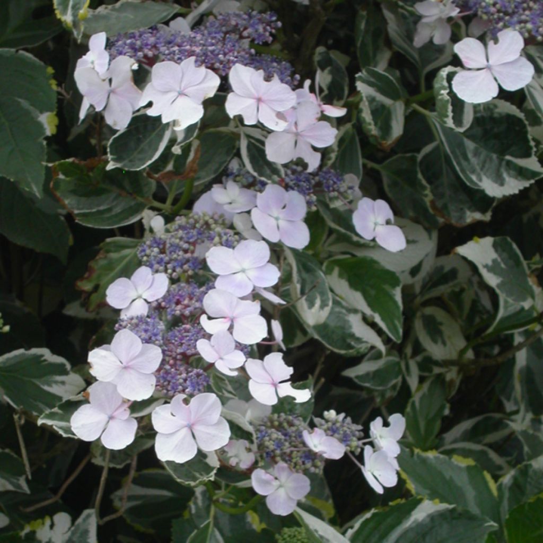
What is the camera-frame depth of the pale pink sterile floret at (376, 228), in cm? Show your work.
Opposite edges: (363, 197), (392, 252)
Physical span across the view ≈ 3.4 cm
Apparent span = √((392 − 363)² + (252 − 197)²) = 62 px
Focal length ≈ 1670 px
Distance = focal length × physical span ÷ apparent span = 1670 × 3.4 ÷ 62 = 91.6 cm
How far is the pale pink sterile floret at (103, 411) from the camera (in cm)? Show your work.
Opposite edges: (78, 407), (132, 442)
Physical span across the view ≈ 3.0 cm
Apparent span = √((132 − 78)² + (442 − 407)²) = 64 px
Distance = focal length × physical span ÷ apparent span = 1670 × 3.0 ÷ 64 = 78.3 cm
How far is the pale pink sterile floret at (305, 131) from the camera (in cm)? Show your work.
Opposite edges: (317, 105), (267, 159)
Physical span across the view ≈ 3.8 cm
Apparent span = √((317 − 267)² + (159 − 105)²) = 74 px
Distance = focal length × physical span ÷ apparent span = 1670 × 3.8 ÷ 74 = 85.8 cm
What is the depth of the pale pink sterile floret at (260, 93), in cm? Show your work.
Opposite edges: (229, 81), (296, 102)
Physical span across the view ≈ 3.5 cm
Apparent span = √((296 − 229)² + (102 − 81)²) = 70 px
Distance = focal length × physical span ÷ apparent span = 1670 × 3.5 ÷ 70 = 83.5 cm
